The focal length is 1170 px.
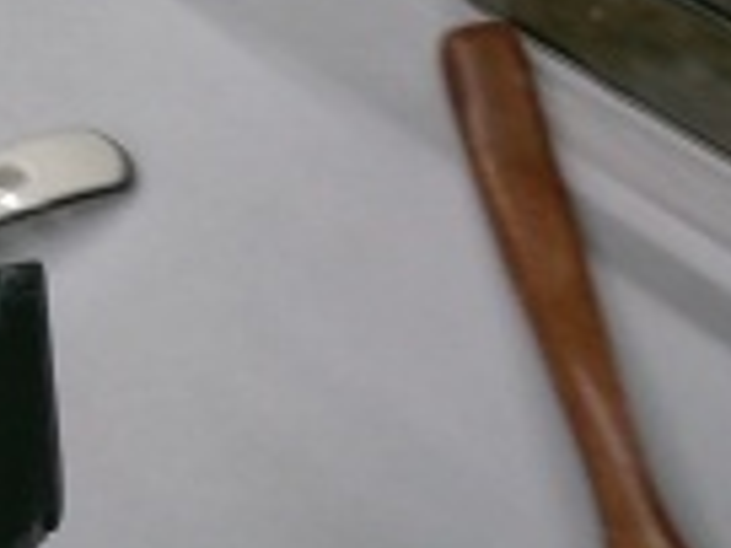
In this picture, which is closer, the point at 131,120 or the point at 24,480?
the point at 24,480

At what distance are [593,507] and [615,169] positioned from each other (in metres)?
0.063

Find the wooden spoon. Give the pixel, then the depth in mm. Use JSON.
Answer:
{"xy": [626, 518], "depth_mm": 156}

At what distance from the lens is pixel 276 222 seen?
206 millimetres

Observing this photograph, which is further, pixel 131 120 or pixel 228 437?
pixel 131 120

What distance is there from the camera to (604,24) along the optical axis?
19.8 cm

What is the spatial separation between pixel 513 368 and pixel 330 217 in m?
0.044

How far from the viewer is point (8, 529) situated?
0.268ft

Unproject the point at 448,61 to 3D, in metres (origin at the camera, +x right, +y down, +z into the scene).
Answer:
(0.016, -0.040, 0.215)

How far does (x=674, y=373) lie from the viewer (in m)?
0.177

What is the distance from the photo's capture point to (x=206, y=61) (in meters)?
0.231

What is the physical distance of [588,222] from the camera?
19.6 centimetres

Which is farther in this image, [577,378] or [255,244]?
[255,244]

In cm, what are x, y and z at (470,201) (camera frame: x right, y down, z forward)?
(1.9, -1.3, 20.2)

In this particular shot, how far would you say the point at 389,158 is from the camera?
0.691ft

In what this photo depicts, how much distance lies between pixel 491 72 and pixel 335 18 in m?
0.039

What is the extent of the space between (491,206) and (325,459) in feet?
0.168

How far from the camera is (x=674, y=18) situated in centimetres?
18.3
